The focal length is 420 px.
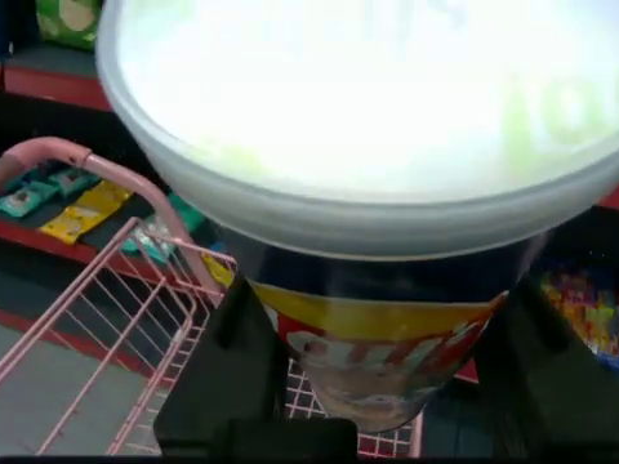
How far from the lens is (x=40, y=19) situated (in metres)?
0.727

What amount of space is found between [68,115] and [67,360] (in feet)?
2.541

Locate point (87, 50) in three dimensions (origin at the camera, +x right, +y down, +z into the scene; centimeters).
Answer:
(-36.1, -29.6, 71.9)

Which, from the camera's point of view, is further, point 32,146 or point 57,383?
point 57,383

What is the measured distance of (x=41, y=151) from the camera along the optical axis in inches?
23.32

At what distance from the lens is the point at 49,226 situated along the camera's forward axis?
1.031 metres

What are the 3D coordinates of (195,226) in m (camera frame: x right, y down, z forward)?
(-0.266, -0.012, 1.016)

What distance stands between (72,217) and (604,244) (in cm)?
118.8

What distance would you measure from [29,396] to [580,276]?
1547 mm

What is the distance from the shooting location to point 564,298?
0.762 meters

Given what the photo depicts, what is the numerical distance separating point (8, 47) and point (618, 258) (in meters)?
1.171

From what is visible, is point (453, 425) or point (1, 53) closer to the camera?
point (1, 53)

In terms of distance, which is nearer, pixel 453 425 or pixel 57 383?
pixel 453 425

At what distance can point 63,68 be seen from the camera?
26.52 inches

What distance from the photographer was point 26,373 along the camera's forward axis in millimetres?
1372

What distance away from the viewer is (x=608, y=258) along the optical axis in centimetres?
81.1

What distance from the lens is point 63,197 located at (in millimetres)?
1114
